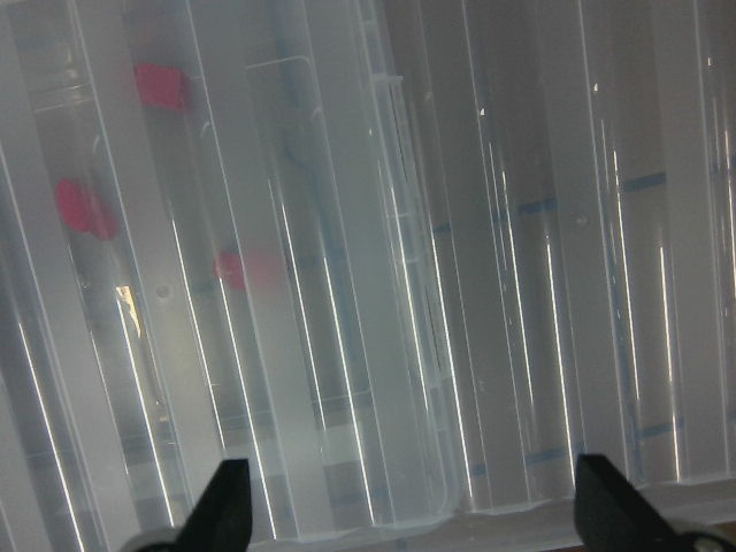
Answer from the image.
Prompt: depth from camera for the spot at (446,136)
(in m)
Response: Looks like 0.316 meters.

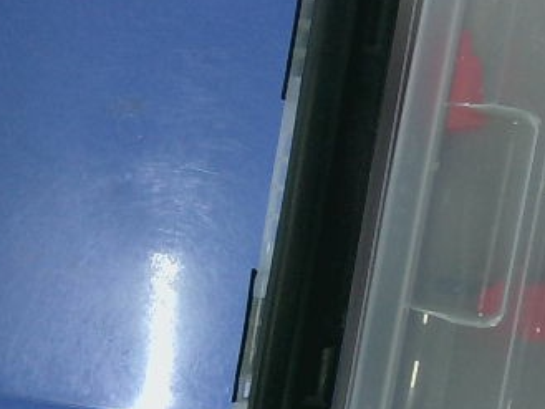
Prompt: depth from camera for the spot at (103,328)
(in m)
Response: Looks like 0.474 meters.

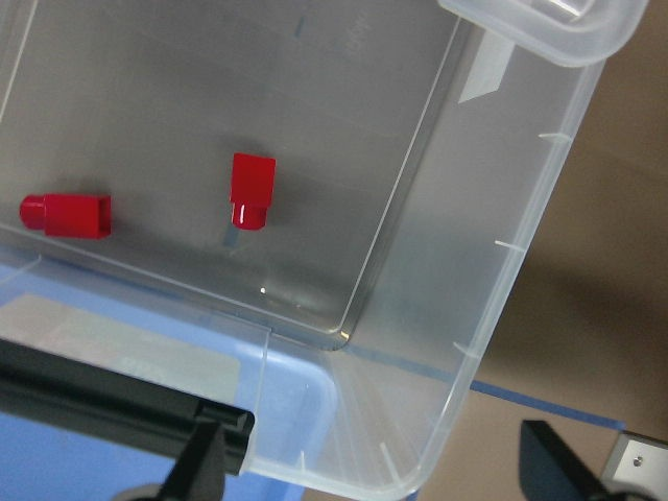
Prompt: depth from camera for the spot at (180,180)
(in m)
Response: Looks like 0.381 meters.

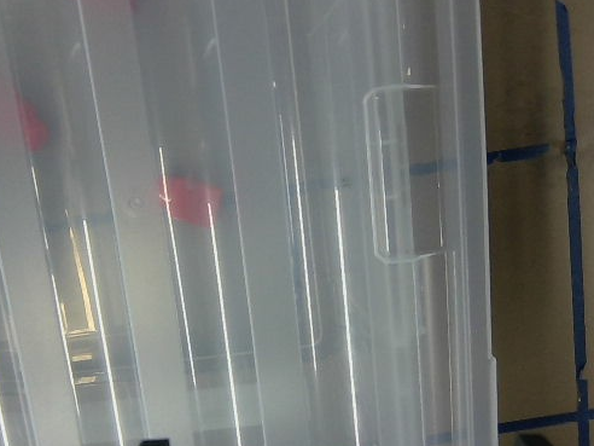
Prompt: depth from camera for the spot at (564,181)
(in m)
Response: Looks like 0.457 meters.

